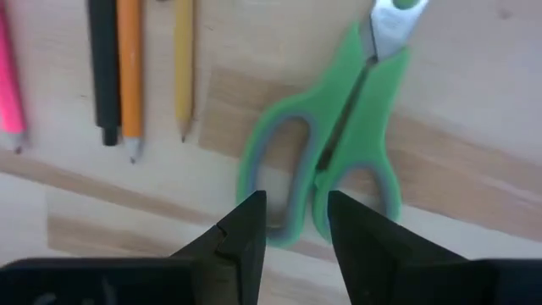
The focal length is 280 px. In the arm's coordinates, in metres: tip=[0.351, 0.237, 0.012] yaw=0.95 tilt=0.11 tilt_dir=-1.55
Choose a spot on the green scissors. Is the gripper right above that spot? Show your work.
Green scissors: at (339, 144)
Going straight down, the gripper lands at: (298, 185)
Error right in the image: about 0.016 m
Error up in the image: about 0.019 m
Image right, in the arm's axes = (cos(yaw), sin(yaw)) = (cos(0.95), sin(0.95)) = (0.582, 0.813)
Image up, in the arm's axes = (-sin(yaw), cos(yaw)) = (-0.813, 0.582)
Move = error right * image right + error up * image up = 0.016 * (0.582, 0.813) + 0.019 * (-0.813, 0.582) = (-0.006, 0.024) m
New position = tip + move = (0.351, 0.237) + (-0.006, 0.024) = (0.345, 0.261) m
Distance to move = sqrt((-0.006)^2 + 0.024^2) = 0.025 m
Lined up (within 0.02 m)? 0.025 >= 0.02, so no
